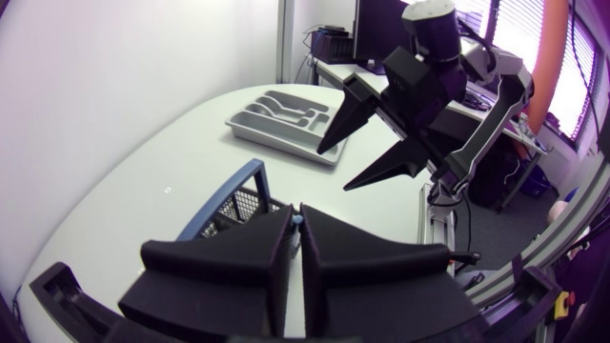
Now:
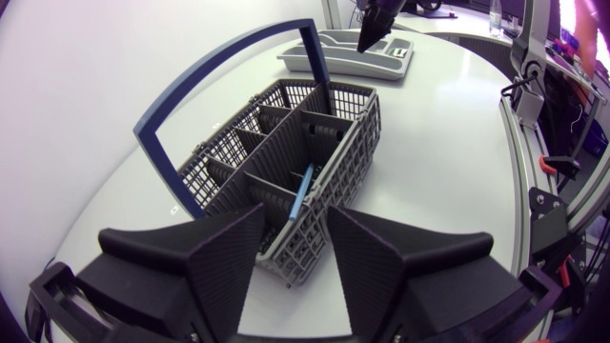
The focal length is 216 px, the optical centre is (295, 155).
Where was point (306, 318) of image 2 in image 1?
out of view
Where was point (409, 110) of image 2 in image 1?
[335, 200]
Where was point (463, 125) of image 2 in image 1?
[379, 216]
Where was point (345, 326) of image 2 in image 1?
out of view
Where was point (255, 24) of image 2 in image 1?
[209, 70]
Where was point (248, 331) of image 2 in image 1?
out of view
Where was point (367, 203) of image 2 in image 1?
[292, 284]
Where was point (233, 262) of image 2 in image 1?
on the gripper
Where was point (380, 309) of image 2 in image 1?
on the gripper
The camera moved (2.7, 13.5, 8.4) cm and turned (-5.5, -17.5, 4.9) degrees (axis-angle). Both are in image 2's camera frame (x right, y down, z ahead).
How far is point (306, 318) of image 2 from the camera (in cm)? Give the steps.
In image 1: out of view, so can't triangulate
Estimated depth ≈ 18.1 cm
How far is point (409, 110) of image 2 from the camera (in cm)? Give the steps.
In image 1: (335, 200)
Lens distortion: too large to triangulate
Estimated depth ≈ 37.4 cm
